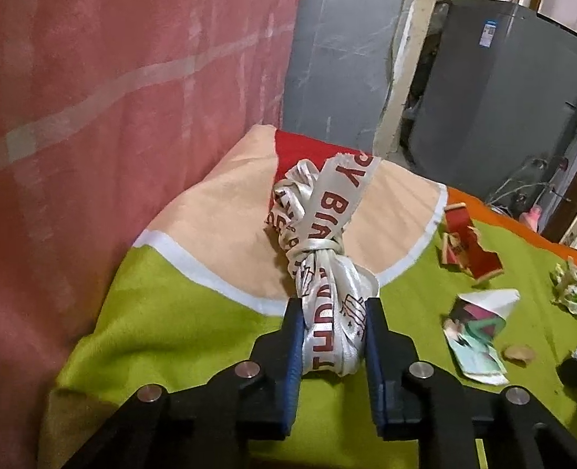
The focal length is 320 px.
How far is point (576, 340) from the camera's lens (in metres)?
0.174

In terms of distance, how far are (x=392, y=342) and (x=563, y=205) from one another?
3.588 ft

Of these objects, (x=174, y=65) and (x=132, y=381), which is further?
(x=174, y=65)

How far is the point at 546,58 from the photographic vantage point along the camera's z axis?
687 mm

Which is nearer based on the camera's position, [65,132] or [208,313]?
[65,132]

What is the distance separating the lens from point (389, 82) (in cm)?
54.8

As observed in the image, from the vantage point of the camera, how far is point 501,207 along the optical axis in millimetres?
981

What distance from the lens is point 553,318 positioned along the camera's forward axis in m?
0.187

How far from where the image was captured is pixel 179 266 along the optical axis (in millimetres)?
121

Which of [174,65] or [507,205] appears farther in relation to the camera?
[507,205]

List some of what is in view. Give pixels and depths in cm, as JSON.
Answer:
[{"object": "green cloth-covered table", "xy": [203, 324], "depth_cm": 10.9}, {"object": "pink checked cloth", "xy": [82, 45], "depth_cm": 6.7}, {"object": "knotted white ribbon", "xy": [329, 292], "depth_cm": 11.4}]

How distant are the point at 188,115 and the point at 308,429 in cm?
15.9

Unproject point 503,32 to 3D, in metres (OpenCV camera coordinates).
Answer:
(0.640, -0.629, 0.684)

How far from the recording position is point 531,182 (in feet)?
3.049

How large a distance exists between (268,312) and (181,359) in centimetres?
4.2

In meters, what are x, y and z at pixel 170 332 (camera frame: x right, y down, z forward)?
(-0.040, 0.033, 0.100)

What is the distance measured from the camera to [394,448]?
3.87 inches

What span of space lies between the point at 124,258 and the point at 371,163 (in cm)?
10.9
